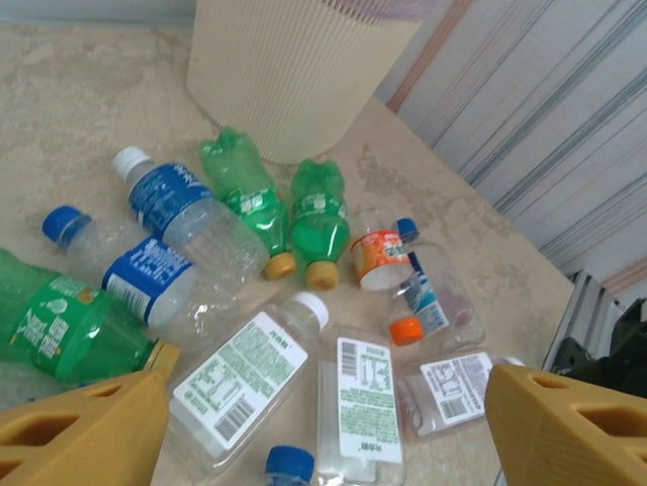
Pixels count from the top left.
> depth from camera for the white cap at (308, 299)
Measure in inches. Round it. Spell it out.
Fourteen inches
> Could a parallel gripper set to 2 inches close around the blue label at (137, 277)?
Yes
